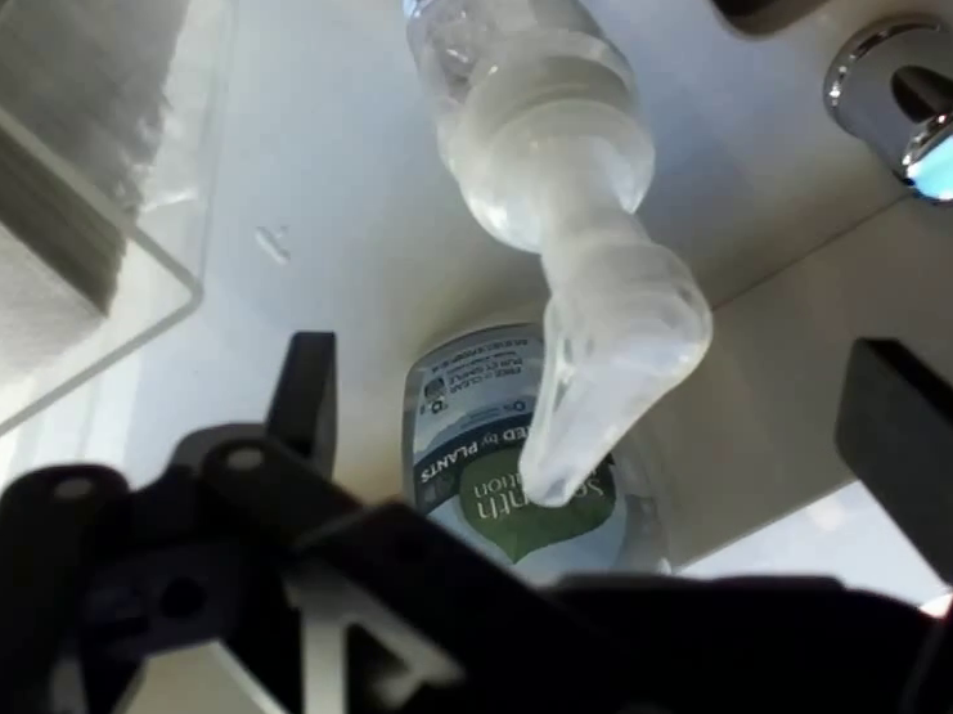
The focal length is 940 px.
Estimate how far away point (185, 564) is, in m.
0.112
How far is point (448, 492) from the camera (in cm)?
32.9
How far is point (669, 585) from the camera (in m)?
0.097
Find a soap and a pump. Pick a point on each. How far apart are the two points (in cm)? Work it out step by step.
Soap: at (467, 461), depth ≈ 33.4 cm
Pump: at (558, 146), depth ≈ 18.5 cm
Offset across the image ≈ 9.3 cm
Depth offset = 33.4 − 18.5 = 14.9 cm
Total distance = √(offset across the image² + depth offset²) = √(9.3² + 14.9²) = 17.6 cm
